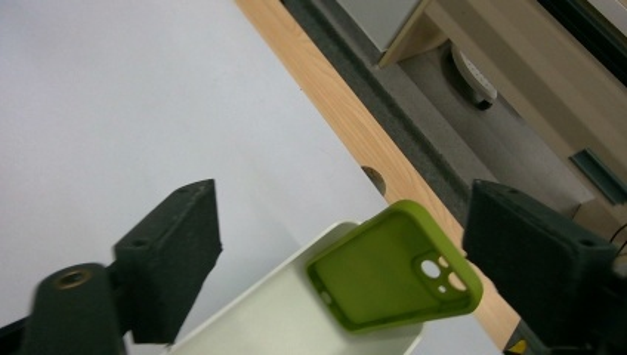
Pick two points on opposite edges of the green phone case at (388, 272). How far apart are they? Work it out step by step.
True span: about 7.6 cm
Edges: (356, 227), (423, 321)
Apparent span = sqrt((423 - 356)^2 + (321 - 227)^2) = 115 px
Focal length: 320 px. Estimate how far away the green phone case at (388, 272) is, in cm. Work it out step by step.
Distance = focal length * true span / apparent span = 320 * 7.6 / 115 = 21.1 cm
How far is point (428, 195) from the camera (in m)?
0.440
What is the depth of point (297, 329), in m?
0.278
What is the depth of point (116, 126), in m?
0.304
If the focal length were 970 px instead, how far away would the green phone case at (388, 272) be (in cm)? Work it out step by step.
Distance = focal length * true span / apparent span = 970 * 7.6 / 115 = 64.1 cm
